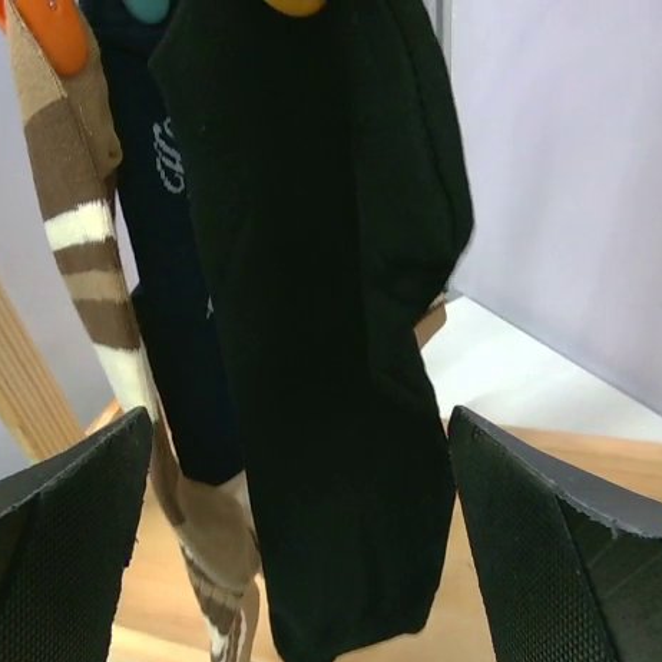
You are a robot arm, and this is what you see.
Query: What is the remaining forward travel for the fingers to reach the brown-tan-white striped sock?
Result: 1.8 in
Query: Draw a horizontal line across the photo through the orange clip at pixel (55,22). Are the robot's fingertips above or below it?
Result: below
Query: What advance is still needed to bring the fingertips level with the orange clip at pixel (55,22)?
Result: 2.6 in
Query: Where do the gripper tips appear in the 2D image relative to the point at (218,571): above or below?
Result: above
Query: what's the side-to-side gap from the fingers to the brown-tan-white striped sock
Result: left: 2.2 in
